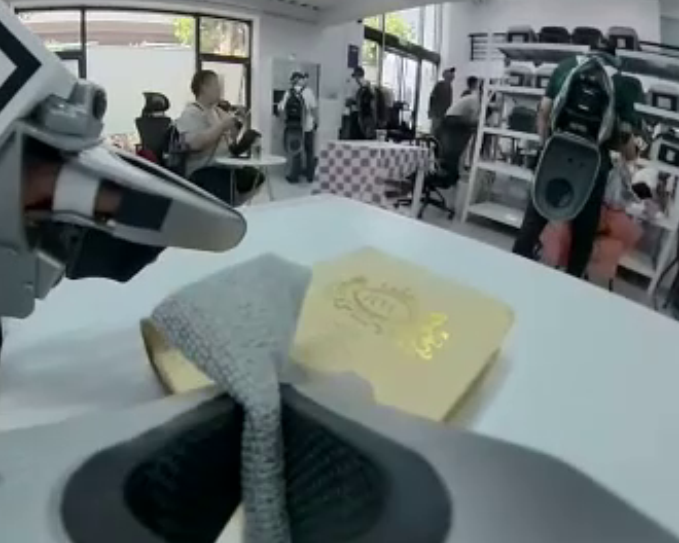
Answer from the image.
Pixel column 140, row 13 is how far from the spot at pixel column 404, row 326? Round it. Use a full sentence. distance from the spot at pixel column 404, row 326 to pixel column 140, row 13 is roughly 5.2 meters
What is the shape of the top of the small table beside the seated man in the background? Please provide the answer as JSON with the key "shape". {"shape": "round"}
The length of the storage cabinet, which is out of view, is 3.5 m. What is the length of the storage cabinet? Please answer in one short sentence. The storage cabinet is 3.5 m long.
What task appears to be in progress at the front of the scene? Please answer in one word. Wiping
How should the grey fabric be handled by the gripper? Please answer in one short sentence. It should be gripped gently but securely and moved slowly so that it does not snag.
